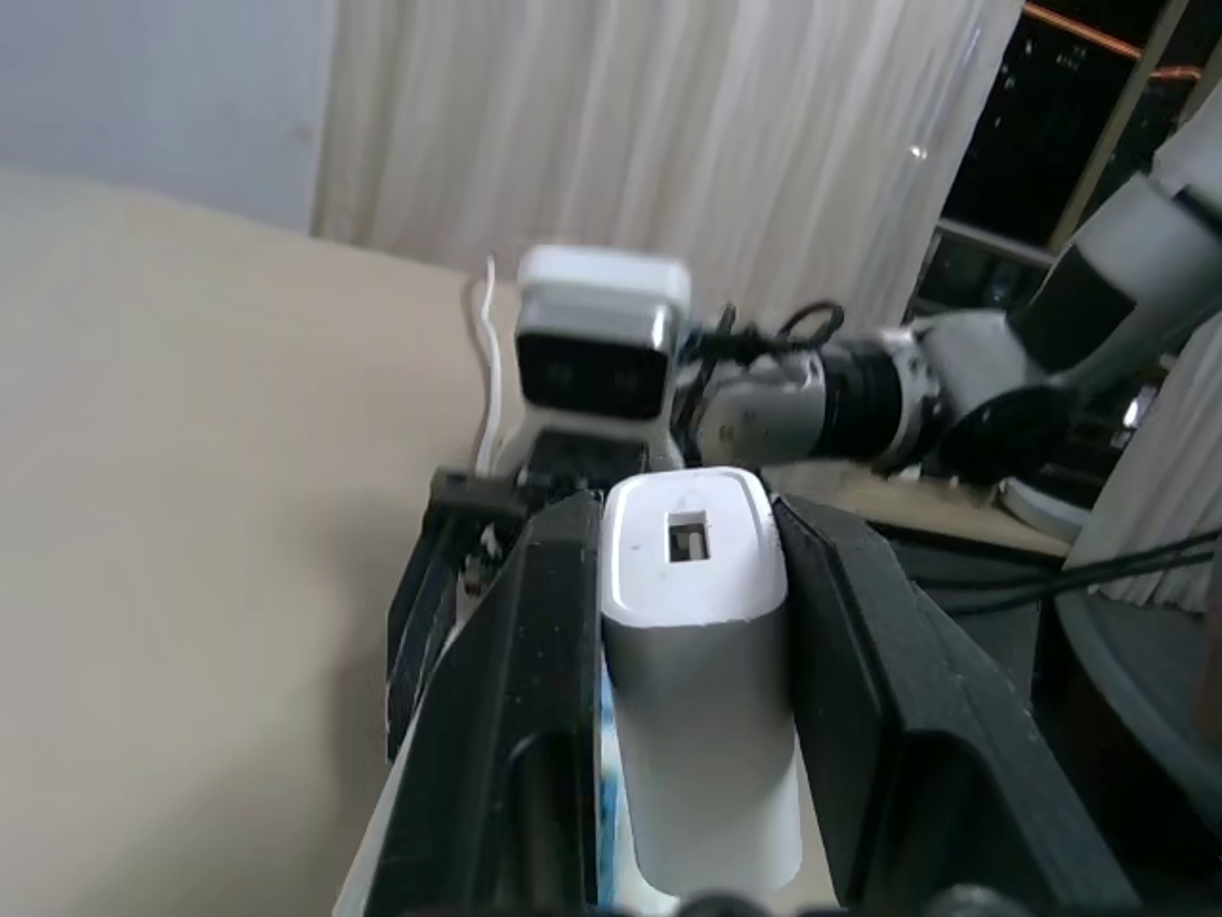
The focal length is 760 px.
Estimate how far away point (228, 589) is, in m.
0.231
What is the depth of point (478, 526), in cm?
21.9
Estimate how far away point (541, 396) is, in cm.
21.8
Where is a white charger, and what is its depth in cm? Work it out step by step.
Pixel: (697, 688)
Edges: (614, 688), (787, 679)
Span in pixels = sqrt((787 - 614)^2 + (688 - 679)^2) = 173 px
Actual span: about 2.0 cm
Distance from the camera = focal length * actual span / span in pixels = 760 * 2.0 / 173 = 8.8 cm
